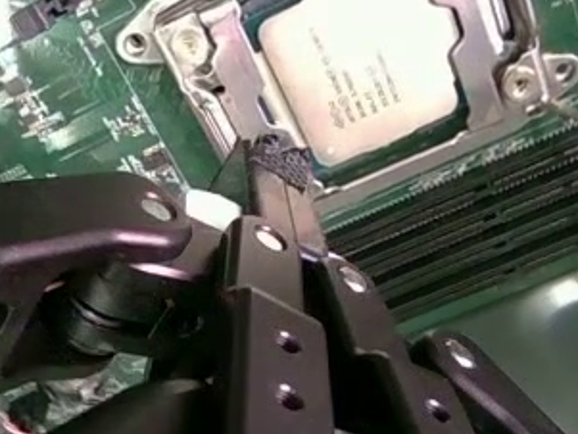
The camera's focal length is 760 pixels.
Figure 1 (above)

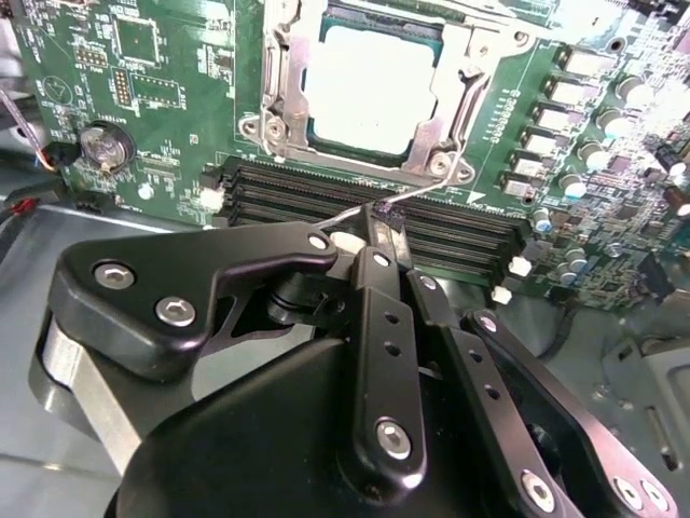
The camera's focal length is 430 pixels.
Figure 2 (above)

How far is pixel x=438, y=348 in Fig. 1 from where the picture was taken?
12.1 centimeters
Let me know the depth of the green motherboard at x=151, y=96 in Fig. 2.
17.8 centimeters
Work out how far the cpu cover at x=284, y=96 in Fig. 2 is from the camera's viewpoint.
16.4 centimeters
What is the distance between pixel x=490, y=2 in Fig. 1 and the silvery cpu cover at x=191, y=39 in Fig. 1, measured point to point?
7.1 centimeters
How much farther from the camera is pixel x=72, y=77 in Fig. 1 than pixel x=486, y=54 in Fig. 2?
4.1 centimeters
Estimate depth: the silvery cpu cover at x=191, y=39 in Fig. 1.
18.2 centimeters
